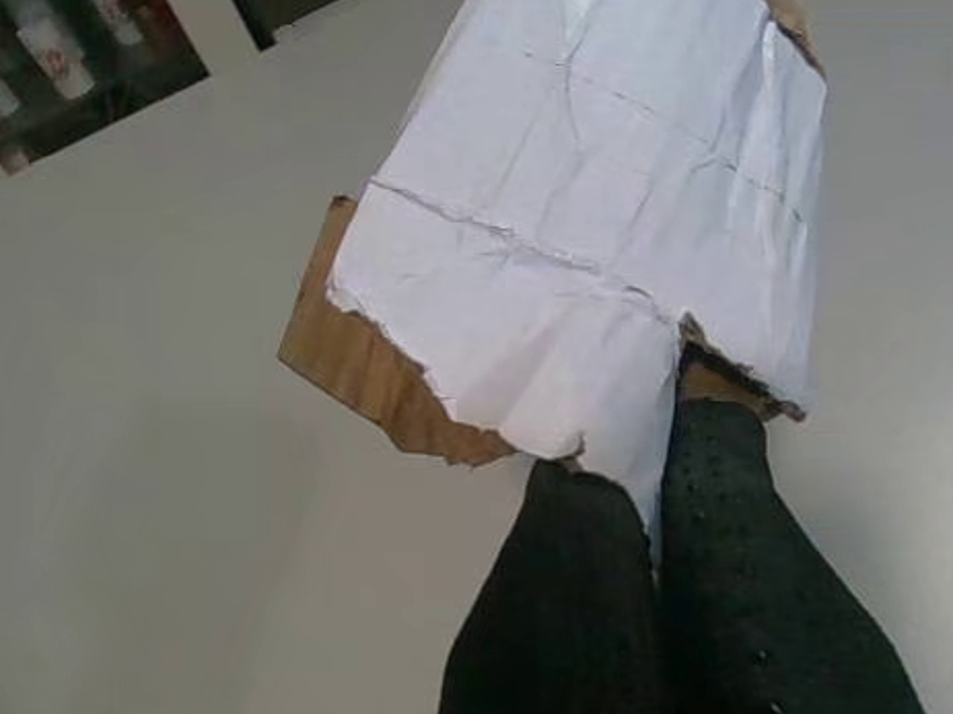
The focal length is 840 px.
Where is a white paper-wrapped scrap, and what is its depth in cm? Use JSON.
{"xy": [599, 175], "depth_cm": 10.2}
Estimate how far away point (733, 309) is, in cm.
10.0
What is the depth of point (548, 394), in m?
0.085
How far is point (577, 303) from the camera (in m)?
0.092
